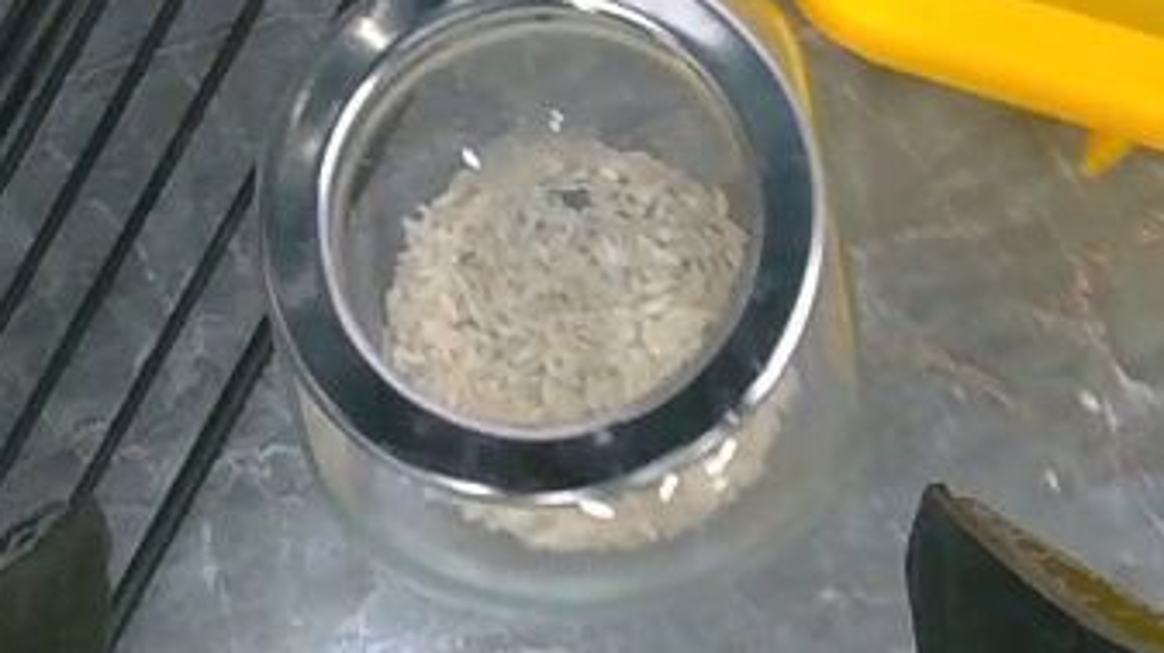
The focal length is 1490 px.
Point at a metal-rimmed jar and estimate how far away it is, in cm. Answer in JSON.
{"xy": [554, 253], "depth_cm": 27.9}
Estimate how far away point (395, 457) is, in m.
0.177
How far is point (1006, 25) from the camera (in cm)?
21.6
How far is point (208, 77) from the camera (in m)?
0.287
